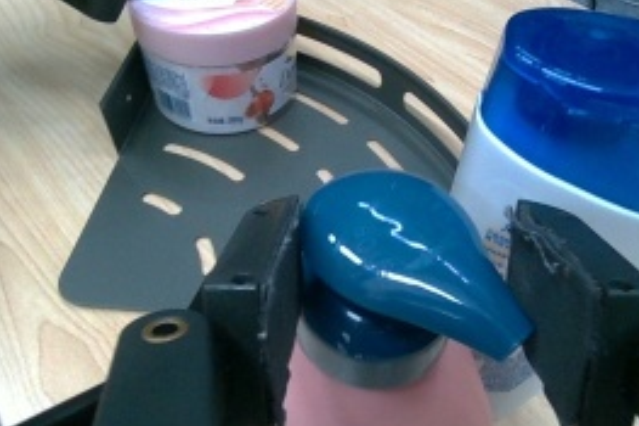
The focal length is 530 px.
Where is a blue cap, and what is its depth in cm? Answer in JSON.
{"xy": [591, 101], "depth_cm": 10.3}
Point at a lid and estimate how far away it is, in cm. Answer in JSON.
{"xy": [212, 6], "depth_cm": 28.9}
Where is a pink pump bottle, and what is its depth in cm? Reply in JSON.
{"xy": [423, 278], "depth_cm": 9.0}
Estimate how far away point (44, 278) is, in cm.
25.6
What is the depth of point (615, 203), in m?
0.119
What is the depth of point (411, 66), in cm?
38.8
